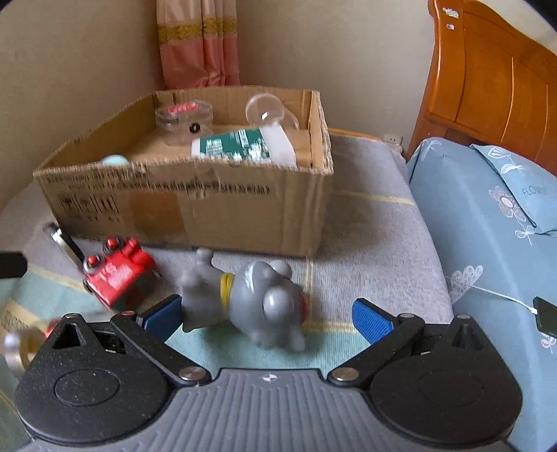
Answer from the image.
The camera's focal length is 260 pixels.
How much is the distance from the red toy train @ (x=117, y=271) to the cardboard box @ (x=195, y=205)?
Around 6.9 centimeters.
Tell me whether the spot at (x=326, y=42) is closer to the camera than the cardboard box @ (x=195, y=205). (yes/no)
No.
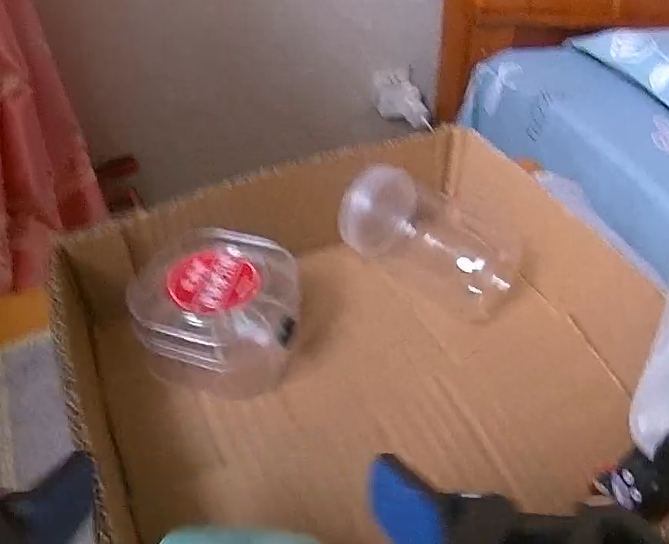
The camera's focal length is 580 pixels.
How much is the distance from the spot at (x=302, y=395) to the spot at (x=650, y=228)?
Around 59.0 centimeters.
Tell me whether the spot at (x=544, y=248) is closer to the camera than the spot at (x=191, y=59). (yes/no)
Yes.
